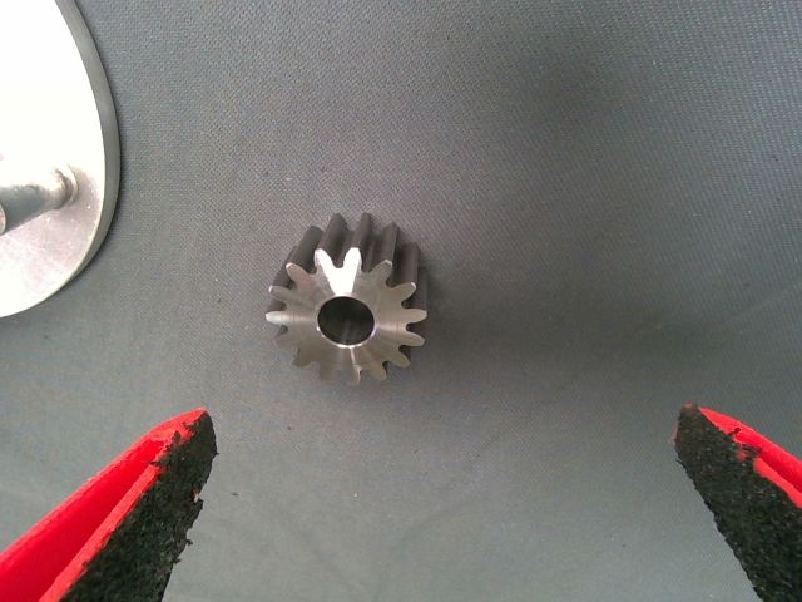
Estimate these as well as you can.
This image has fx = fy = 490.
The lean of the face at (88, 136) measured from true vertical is 88°.
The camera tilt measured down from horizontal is 61°.
